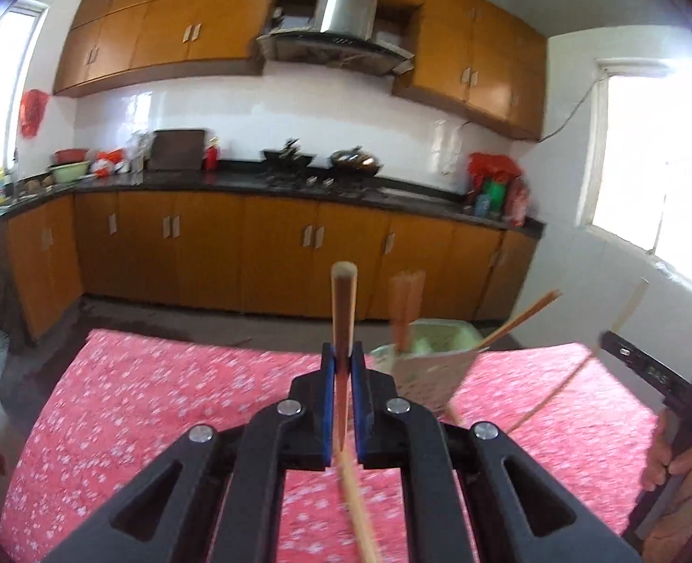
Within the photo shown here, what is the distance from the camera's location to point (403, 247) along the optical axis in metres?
1.591

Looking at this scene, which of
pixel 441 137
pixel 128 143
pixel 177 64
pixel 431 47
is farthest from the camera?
pixel 441 137

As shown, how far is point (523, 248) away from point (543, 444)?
1.749 meters

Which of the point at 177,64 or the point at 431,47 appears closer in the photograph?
the point at 177,64

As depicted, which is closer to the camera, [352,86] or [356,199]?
[356,199]

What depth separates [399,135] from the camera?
1.859 meters

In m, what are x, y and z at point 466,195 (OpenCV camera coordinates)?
(0.951, -0.677, 2.045)

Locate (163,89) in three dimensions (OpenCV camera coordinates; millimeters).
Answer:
(-1312, -1392, 1398)

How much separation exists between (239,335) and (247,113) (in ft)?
4.757

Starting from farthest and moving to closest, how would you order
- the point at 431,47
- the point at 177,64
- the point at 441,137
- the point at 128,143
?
the point at 441,137 → the point at 128,143 → the point at 431,47 → the point at 177,64

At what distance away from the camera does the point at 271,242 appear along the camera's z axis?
4.765 ft

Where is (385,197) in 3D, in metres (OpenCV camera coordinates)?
(0.235, -0.497, 1.632)

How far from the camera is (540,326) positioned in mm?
1676

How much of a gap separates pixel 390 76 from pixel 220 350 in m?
2.054

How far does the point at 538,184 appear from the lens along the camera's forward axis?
5.663 feet

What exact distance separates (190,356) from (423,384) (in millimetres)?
363

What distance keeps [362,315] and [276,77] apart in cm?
170.9

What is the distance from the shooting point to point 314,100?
1.663 meters

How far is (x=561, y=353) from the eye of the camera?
24.42 inches

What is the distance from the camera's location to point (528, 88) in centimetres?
142.8

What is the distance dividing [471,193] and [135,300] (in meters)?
2.488

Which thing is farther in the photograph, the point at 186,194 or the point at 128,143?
the point at 128,143

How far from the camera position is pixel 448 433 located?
7.1 cm
